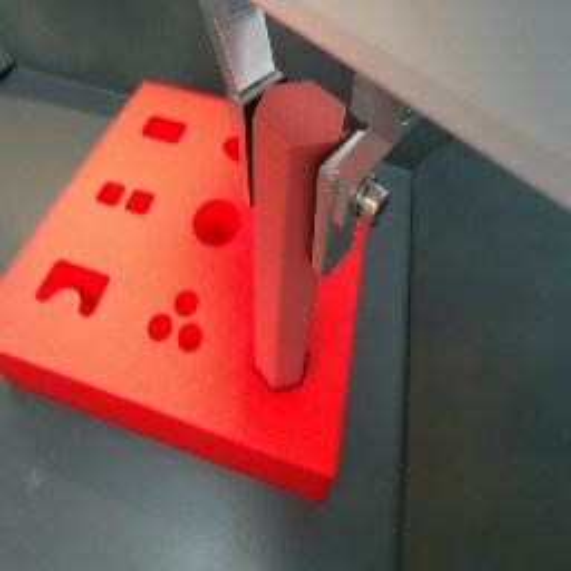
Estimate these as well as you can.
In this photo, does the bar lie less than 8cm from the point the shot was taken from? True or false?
false
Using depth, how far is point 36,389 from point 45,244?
Best guess: 7.7cm.
